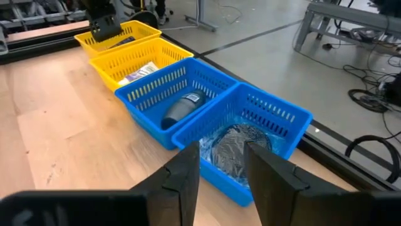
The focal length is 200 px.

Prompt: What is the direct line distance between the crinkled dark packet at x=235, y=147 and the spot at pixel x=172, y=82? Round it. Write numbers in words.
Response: Sixteen centimetres.

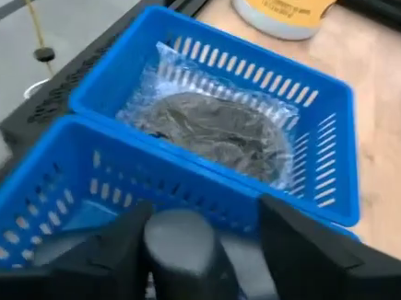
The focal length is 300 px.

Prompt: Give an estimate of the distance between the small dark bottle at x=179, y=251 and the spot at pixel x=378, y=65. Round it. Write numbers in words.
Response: Thirty-five centimetres.

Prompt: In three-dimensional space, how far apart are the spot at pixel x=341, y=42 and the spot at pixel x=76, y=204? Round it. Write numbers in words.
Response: Thirty-three centimetres.

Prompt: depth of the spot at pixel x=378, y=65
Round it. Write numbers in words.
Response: Thirty-four centimetres.

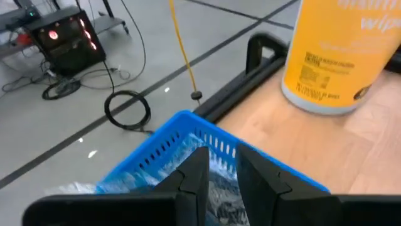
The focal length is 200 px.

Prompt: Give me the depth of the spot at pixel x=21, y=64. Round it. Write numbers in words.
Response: Two hundred eighteen centimetres.

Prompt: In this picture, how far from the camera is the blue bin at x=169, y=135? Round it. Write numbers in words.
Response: Twenty centimetres.

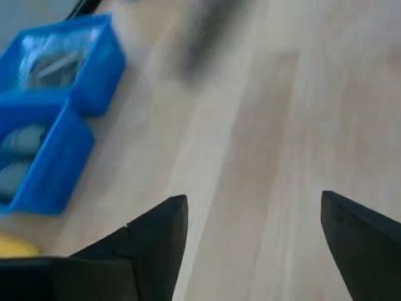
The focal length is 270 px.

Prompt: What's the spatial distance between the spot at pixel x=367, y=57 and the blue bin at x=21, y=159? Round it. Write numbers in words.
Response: Thirty-four centimetres.

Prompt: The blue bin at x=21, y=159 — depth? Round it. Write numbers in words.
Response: Twenty-eight centimetres.

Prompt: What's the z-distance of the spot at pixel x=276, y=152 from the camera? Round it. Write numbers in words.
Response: Twenty-two centimetres.

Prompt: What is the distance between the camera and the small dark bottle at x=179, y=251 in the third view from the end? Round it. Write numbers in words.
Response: Seven centimetres.

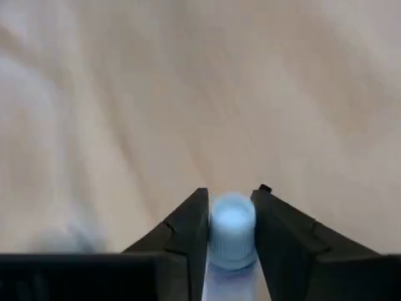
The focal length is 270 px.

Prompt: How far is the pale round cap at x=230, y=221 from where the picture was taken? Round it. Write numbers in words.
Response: Nine centimetres.

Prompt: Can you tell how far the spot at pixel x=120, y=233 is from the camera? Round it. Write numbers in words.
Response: Twenty centimetres.

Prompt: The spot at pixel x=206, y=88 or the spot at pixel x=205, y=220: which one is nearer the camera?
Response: The spot at pixel x=205, y=220.

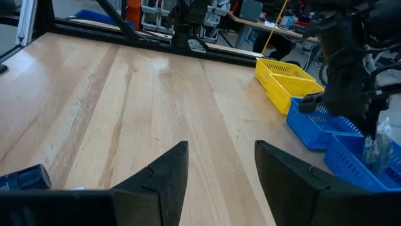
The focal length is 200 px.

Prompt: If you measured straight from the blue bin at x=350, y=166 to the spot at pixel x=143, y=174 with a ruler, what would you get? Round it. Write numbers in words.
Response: Thirty-six centimetres.

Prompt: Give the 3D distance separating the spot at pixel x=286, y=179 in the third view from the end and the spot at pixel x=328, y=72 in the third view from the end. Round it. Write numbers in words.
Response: Eleven centimetres.

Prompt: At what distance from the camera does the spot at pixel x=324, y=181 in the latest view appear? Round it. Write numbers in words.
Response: Six centimetres.

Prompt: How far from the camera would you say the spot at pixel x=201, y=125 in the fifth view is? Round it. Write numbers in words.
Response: Twenty centimetres.

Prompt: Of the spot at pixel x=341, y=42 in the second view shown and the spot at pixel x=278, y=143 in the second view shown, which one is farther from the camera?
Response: The spot at pixel x=341, y=42 in the second view shown.

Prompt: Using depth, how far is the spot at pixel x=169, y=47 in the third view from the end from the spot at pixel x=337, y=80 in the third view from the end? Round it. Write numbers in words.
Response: Twenty-one centimetres.

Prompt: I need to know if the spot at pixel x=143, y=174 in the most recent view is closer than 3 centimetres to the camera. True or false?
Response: False.

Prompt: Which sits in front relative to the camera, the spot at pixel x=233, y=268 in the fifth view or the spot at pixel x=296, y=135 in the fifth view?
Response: The spot at pixel x=233, y=268 in the fifth view.

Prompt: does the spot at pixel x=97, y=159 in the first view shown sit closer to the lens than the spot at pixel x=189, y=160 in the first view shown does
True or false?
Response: False.

